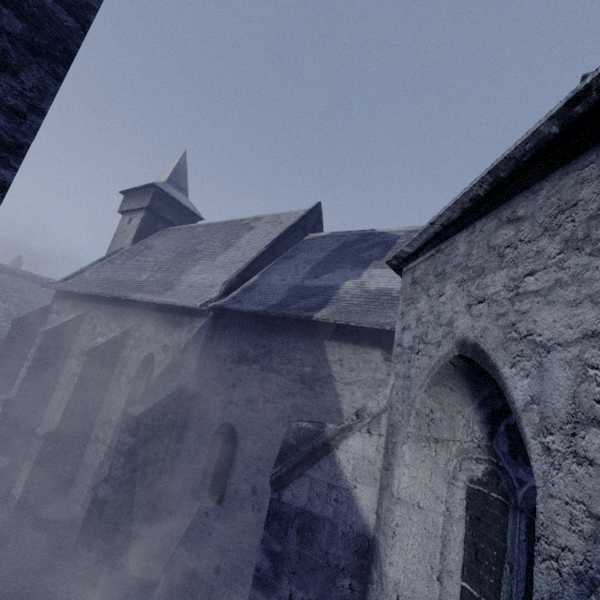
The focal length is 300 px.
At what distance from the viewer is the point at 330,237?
12367 mm

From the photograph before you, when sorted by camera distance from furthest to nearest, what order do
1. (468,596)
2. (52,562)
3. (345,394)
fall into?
(52,562), (345,394), (468,596)

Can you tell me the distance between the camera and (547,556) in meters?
1.31

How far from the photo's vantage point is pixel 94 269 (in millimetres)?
17328

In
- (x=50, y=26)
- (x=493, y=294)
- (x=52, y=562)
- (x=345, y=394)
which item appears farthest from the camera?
(x=52, y=562)

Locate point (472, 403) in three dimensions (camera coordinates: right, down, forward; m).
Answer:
(1.38, 0.83, 2.40)

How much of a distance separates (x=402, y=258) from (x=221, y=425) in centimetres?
699

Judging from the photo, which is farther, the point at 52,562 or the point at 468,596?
the point at 52,562

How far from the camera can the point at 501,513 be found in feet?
7.04

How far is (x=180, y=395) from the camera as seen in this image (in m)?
8.64

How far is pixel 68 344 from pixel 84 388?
446 centimetres

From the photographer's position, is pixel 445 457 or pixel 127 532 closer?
pixel 445 457

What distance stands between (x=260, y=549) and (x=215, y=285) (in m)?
8.14

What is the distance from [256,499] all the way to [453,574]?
5.77 m

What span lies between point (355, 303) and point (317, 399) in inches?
97.4

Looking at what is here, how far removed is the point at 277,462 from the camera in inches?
132

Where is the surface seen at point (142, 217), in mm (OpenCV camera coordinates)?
(-10507, -5518, 19953)

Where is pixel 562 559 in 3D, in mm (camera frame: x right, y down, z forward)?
(1095, 1079, 1249)

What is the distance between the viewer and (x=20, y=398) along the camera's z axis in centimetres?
1230

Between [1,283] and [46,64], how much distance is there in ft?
116

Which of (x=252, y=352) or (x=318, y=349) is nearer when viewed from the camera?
(x=318, y=349)

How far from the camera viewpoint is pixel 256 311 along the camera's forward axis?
8.01 m

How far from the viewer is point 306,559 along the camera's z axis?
3.03 m
